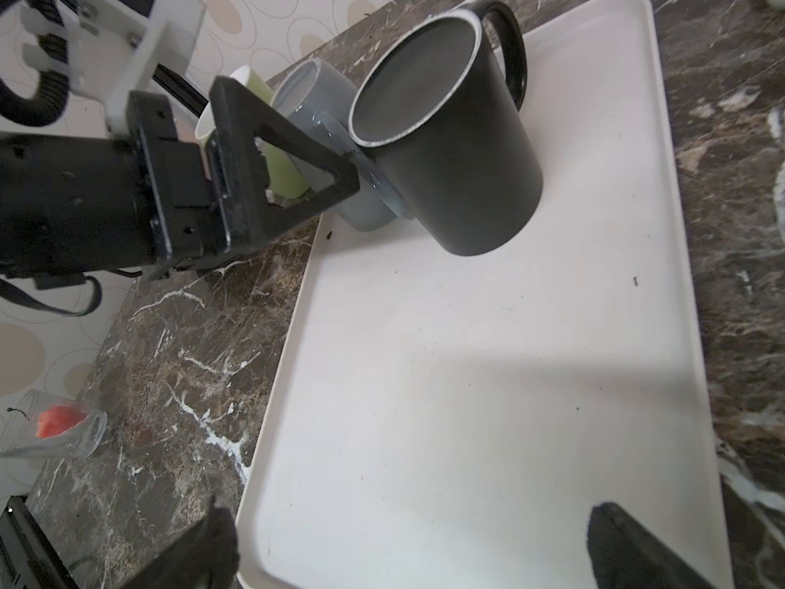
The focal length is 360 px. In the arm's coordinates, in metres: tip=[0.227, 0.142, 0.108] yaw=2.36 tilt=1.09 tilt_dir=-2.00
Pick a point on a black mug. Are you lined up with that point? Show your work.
Black mug: pixel (435, 120)
Where the gripper would land if lowered vertically: (529, 528)
Error right in the image ~ 0.013 m (as if seen from straight overhead; perspective puts the point's pixel left of the landing spot)
Error up in the image ~ 0.150 m
Image right, in the arm's axes = (cos(yaw), sin(yaw)) = (cos(2.36), sin(2.36)) = (-0.710, 0.704)
Image up, in the arm's axes = (-sin(yaw), cos(yaw)) = (-0.704, -0.710)
Move = error right * image right + error up * image up = 0.013 * (-0.710, 0.704) + 0.150 * (-0.704, -0.710) = (-0.115, -0.097) m
New position = tip + move = (0.227, 0.142) + (-0.115, -0.097) = (0.112, 0.045) m
Length of the move = sqrt((-0.115)**2 + (-0.097)**2) = 0.150 m
Lined up (within 0.02 m)? 0.150 >= 0.02, so no
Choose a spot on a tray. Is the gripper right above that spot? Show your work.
Tray: pixel (489, 393)
Where the gripper would land if lowered vertically: (529, 528)
Error right in the image ~ -0.011 m
Error up in the image ~ 0.061 m
Image right, in the arm's axes = (cos(yaw), sin(yaw)) = (cos(2.36), sin(2.36)) = (-0.710, 0.704)
Image up, in the arm's axes = (-sin(yaw), cos(yaw)) = (-0.704, -0.710)
Move = error right * image right + error up * image up = -0.011 * (-0.710, 0.704) + 0.061 * (-0.704, -0.710) = (-0.035, -0.051) m
New position = tip + move = (0.227, 0.142) + (-0.035, -0.051) = (0.192, 0.091) m
Length of the move = sqrt((-0.035)**2 + (-0.051)**2) = 0.062 m
Lined up (within 0.02 m)? 0.062 >= 0.02, so no
